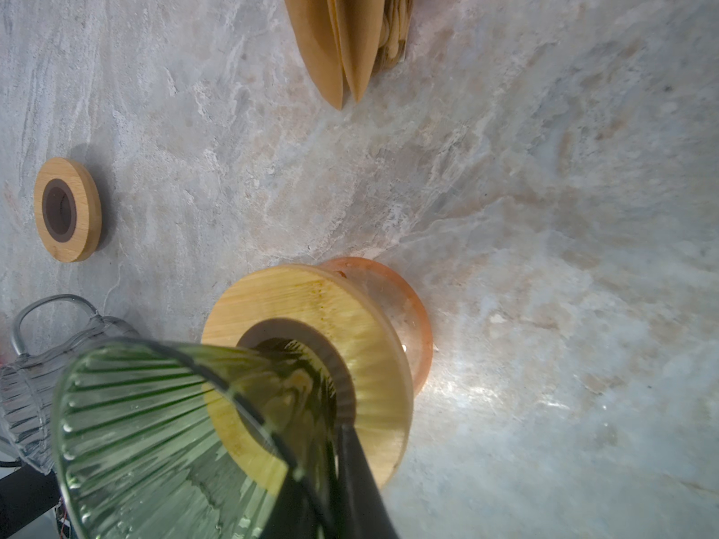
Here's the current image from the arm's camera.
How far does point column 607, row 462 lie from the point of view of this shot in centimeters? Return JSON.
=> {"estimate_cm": 18.4}
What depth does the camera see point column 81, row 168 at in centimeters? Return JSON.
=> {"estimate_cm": 27.3}
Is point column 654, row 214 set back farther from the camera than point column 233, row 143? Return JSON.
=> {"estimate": false}
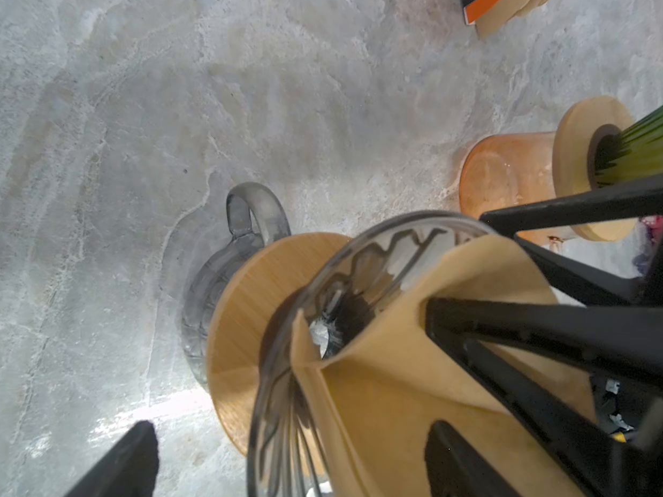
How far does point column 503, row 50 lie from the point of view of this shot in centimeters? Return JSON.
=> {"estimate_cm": 38.0}
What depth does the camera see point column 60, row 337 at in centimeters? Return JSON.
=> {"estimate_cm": 19.9}
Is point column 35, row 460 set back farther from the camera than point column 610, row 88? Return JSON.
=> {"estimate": false}
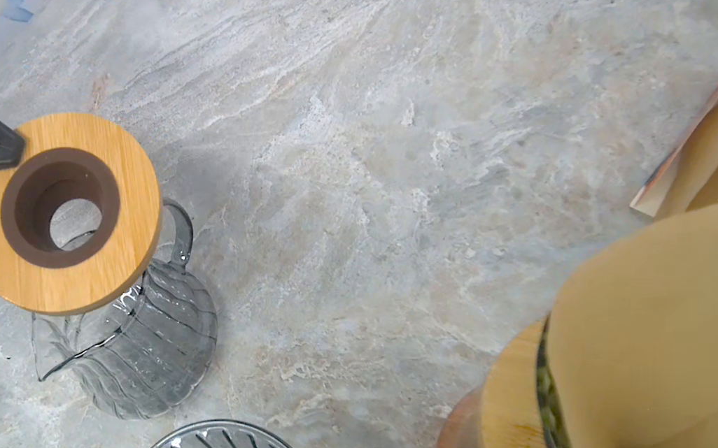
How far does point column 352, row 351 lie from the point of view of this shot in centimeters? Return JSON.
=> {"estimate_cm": 31.4}
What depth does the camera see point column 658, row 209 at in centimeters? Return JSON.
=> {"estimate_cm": 34.9}
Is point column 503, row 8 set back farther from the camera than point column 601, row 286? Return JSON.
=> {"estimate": true}
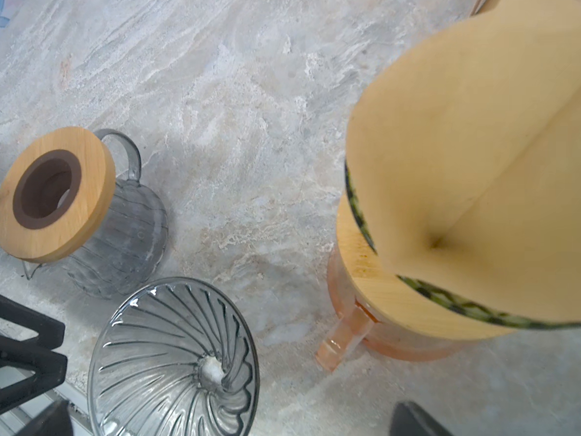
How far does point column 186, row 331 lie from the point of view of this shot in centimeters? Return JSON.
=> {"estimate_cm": 22.8}
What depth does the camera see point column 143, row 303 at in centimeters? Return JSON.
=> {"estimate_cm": 20.6}
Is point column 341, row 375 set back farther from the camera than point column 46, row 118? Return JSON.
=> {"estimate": false}
